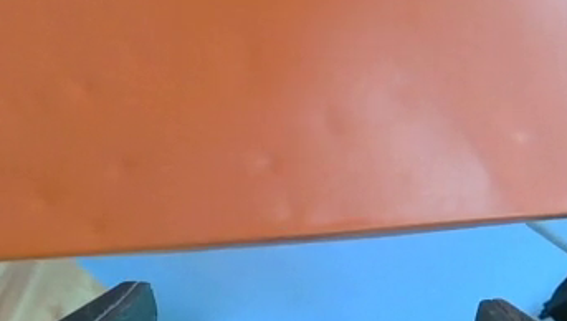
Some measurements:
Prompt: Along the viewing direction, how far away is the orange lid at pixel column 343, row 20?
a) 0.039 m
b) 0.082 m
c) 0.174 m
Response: c)

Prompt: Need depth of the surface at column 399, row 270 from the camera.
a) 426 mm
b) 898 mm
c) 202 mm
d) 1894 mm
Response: b)

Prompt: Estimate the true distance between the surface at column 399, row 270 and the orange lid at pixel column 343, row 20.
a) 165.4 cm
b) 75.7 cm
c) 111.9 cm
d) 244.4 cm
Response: b)

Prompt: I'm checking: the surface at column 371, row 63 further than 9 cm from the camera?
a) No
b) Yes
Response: b)

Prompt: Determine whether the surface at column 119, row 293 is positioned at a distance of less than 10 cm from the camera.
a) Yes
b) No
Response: b)

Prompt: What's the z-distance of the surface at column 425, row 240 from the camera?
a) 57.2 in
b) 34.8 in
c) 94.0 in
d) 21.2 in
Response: b)

